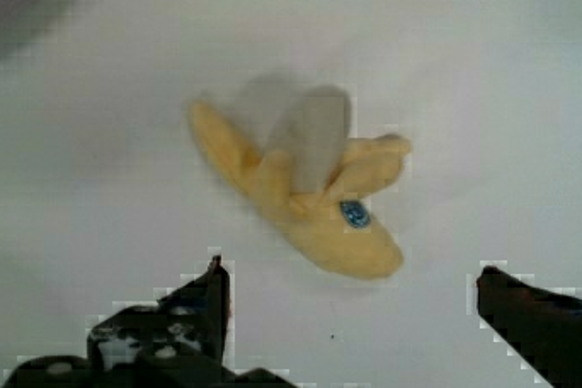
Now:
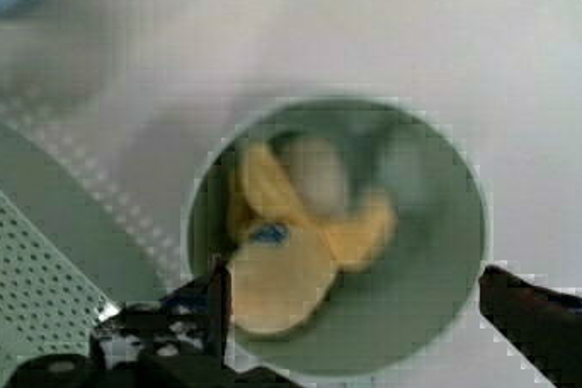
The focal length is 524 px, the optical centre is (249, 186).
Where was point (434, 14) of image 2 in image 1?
out of view
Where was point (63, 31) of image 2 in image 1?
out of view
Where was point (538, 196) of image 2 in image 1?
out of view
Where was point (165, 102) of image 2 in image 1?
out of view
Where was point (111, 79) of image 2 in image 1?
out of view
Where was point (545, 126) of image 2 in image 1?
out of view
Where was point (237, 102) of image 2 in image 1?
out of view
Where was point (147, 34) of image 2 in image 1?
out of view
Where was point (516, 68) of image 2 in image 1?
out of view
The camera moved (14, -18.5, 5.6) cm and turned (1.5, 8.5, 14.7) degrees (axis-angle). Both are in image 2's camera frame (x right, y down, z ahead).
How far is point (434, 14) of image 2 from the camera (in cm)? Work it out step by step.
In image 1: out of view, so can't triangulate
Depth ≈ 30.4 cm
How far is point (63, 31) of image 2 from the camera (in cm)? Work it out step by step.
In image 1: out of view, so can't triangulate
Depth ≈ 30.4 cm
